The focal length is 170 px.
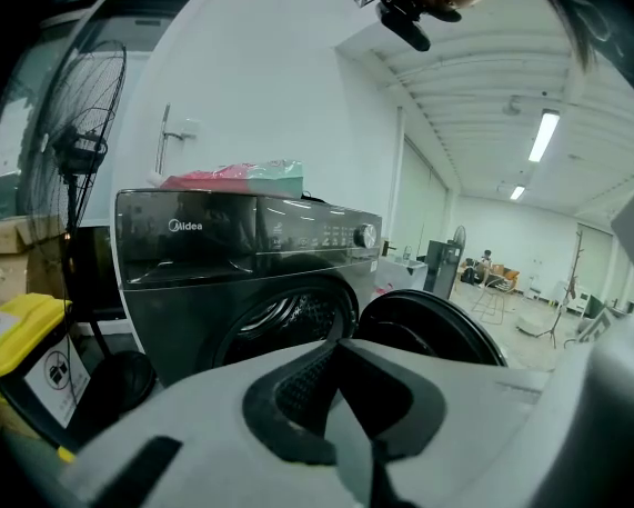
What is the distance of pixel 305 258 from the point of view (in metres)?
0.318

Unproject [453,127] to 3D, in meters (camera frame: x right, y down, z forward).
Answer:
(2.031, -1.976, 1.728)

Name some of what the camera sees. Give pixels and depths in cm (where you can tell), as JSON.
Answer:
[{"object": "machine", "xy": [249, 267], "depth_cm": 25.9}, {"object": "door", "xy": [438, 328]}]

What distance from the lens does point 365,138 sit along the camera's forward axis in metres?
1.351

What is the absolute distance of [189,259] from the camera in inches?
8.16

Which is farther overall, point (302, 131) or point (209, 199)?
point (302, 131)

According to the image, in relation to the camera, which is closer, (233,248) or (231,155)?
(233,248)

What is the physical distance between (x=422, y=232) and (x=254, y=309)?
3672mm

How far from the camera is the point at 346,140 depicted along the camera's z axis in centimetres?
123.4

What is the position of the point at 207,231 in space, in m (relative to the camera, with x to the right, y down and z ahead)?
(-0.154, -0.032, 0.215)

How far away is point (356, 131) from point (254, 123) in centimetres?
90.0

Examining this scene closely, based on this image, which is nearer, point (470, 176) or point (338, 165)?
point (338, 165)

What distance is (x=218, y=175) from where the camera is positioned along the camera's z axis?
0.797 ft

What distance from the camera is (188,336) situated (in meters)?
0.219

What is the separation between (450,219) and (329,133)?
4.773 metres

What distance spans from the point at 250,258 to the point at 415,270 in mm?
1463

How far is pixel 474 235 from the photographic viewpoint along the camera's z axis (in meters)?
3.854

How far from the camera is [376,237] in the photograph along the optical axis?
0.469 m
